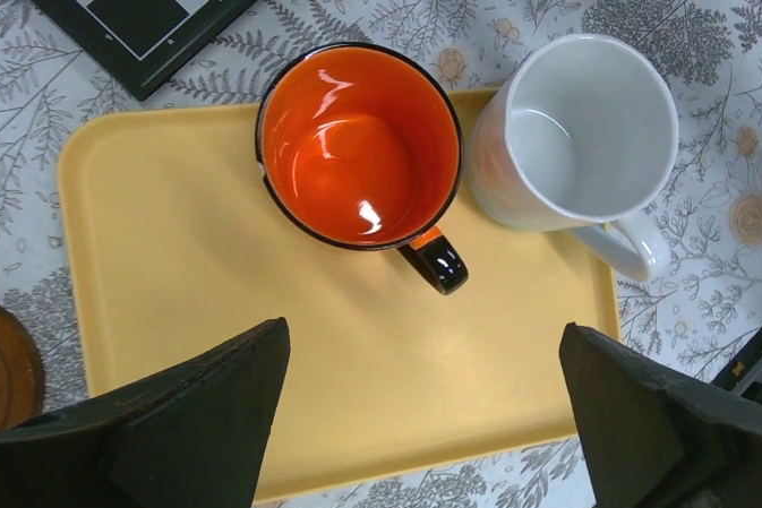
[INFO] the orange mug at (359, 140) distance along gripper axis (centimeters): 16
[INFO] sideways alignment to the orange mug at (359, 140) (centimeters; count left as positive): 4
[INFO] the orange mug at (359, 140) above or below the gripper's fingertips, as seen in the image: above
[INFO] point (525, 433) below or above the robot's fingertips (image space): below
